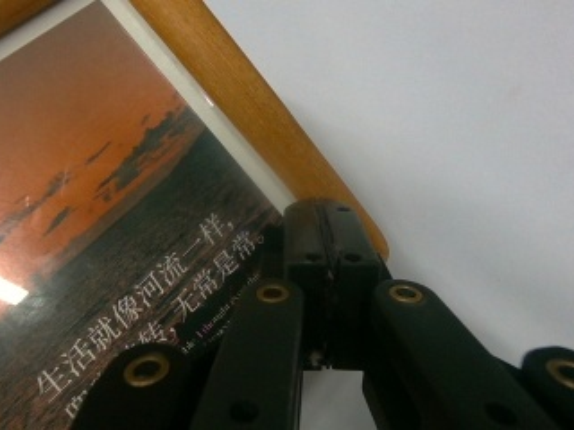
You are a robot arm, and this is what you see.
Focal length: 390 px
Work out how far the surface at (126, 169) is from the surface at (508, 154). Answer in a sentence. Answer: distance from the surface at (126, 169) to the surface at (508, 154) is roughly 0.141 metres
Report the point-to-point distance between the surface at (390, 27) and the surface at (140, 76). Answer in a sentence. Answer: In the real scene, the surface at (390, 27) and the surface at (140, 76) are separated by 0.135 metres, point to point.
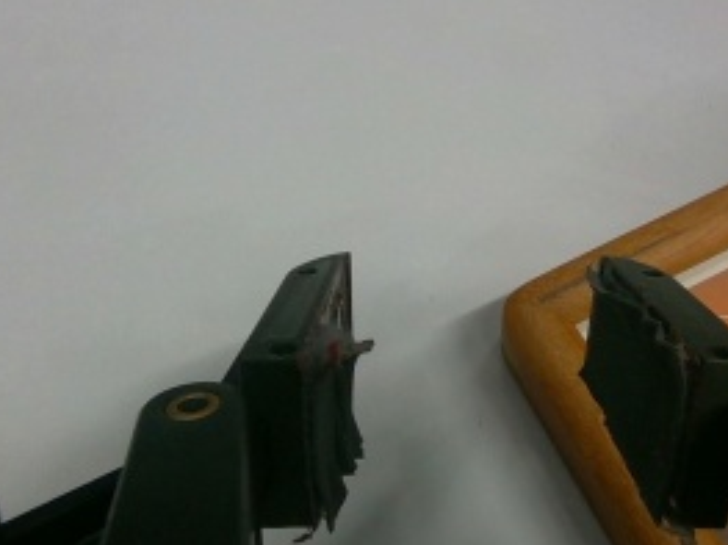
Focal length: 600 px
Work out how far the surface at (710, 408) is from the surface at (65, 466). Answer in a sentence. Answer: distance from the surface at (710, 408) to the surface at (65, 466) is roughly 0.121 metres
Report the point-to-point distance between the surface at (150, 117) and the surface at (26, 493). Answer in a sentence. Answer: In the real scene, the surface at (150, 117) and the surface at (26, 493) are separated by 0.110 metres, point to point.
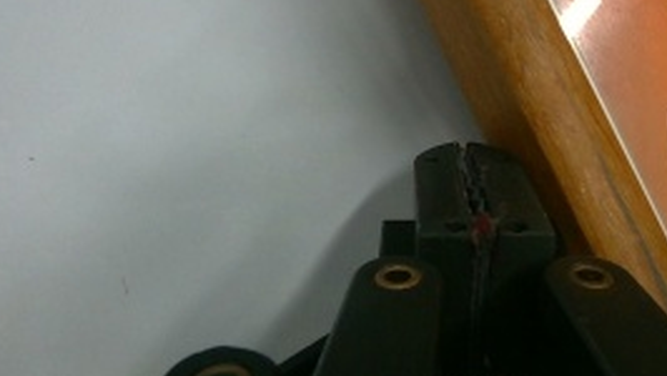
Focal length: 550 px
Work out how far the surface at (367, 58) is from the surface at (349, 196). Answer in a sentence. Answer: distance from the surface at (367, 58) to the surface at (349, 196) is roughly 0.035 metres
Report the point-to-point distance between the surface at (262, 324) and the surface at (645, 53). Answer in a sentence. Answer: In the real scene, the surface at (262, 324) and the surface at (645, 53) are separated by 0.090 metres, point to point.
